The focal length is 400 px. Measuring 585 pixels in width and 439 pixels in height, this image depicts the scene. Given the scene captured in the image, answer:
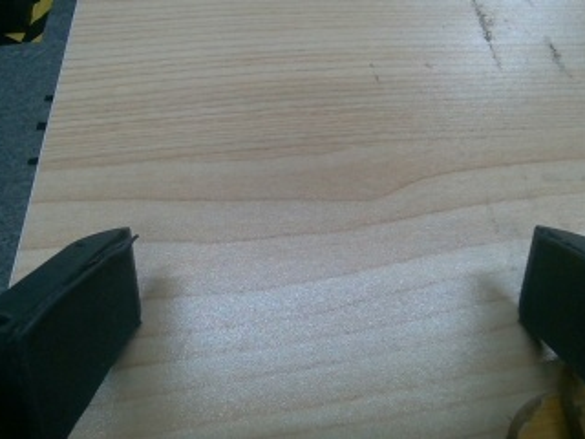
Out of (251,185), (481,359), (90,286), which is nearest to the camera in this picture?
(90,286)

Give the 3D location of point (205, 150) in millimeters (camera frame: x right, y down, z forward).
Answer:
(-26, -21, 118)

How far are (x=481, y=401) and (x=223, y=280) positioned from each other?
6.5 cm

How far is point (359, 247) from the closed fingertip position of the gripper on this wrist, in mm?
12

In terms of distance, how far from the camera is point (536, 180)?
114mm

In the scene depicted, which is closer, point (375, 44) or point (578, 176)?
point (578, 176)

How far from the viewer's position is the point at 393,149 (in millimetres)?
118

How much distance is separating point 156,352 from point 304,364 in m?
0.035

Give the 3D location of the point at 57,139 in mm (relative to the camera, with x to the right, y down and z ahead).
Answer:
(-72, -24, 119)

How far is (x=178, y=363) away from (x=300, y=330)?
29 mm

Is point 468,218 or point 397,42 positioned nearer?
point 468,218

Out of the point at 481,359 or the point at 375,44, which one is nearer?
the point at 481,359

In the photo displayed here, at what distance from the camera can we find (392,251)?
4.09 inches

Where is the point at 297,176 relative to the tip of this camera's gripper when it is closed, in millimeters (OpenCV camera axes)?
(-8, -19, 1)

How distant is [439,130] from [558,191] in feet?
0.121

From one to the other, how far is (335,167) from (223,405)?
0.069 meters

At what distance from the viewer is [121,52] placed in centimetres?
13.6

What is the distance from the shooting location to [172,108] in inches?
4.92

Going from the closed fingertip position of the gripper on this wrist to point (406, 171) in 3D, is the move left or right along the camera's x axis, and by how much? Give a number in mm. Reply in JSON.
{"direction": "right", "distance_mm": 24}

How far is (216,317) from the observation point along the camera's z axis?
0.096m

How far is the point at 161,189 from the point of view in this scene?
0.112 meters

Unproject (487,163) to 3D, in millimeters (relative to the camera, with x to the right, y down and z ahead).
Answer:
(57, -16, 116)

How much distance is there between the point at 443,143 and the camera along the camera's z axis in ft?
0.392

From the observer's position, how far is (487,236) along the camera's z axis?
106 mm

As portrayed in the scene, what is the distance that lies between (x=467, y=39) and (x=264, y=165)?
0.088 m

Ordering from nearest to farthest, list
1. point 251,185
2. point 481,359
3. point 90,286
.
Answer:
1. point 90,286
2. point 481,359
3. point 251,185

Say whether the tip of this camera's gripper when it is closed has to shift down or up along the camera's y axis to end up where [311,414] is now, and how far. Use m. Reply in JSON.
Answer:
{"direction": "down", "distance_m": 0.036}
